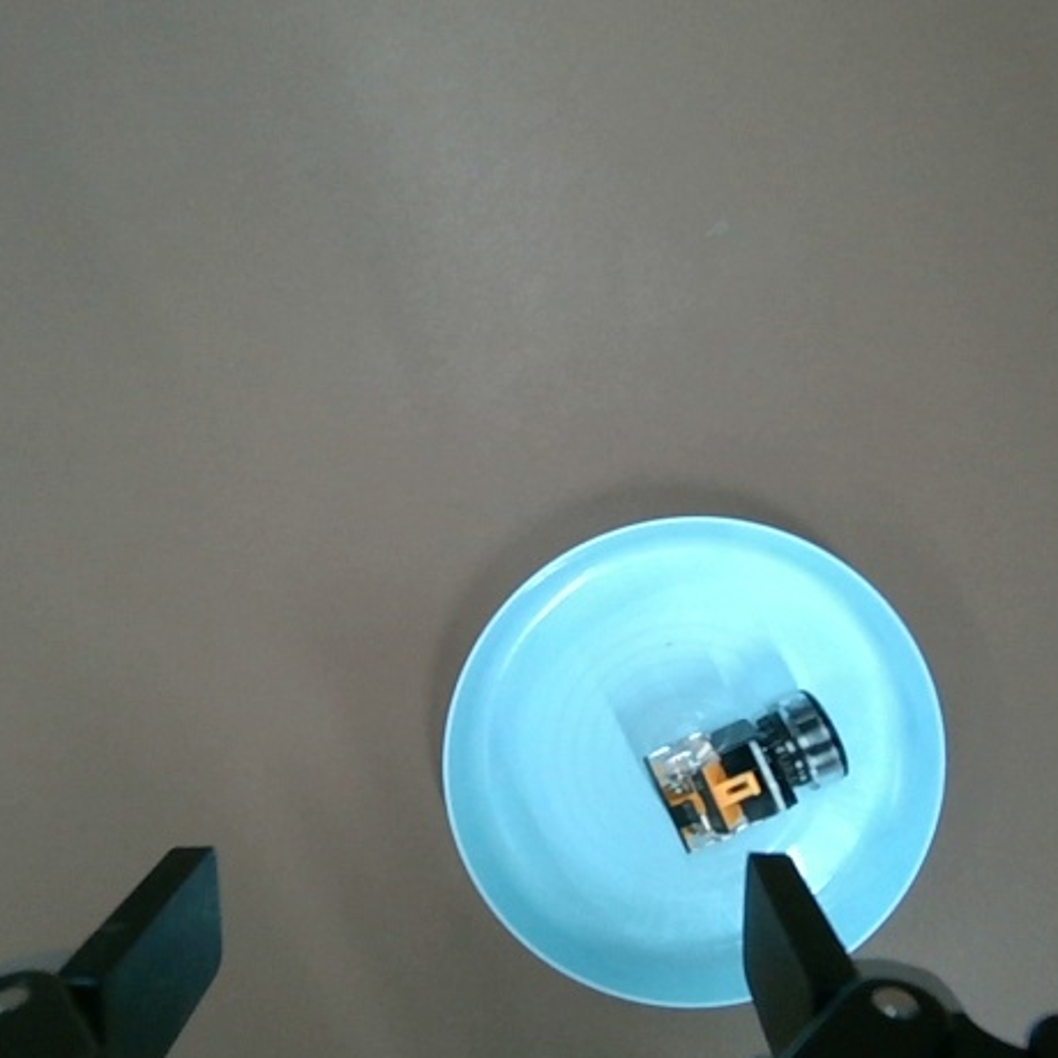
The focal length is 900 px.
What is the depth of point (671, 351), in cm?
33.8
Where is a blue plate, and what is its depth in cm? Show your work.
Pixel: (671, 628)
Edges: (468, 868), (915, 649)
Apparent size = √((915 - 468)² + (868 - 649)²) = 498 px
Actual size ≈ 18.5 cm
Depth = focal length × actual size / apparent size = 900 × 18.5 / 498 = 33.4 cm
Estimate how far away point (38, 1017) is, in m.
0.100
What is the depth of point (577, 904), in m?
0.348
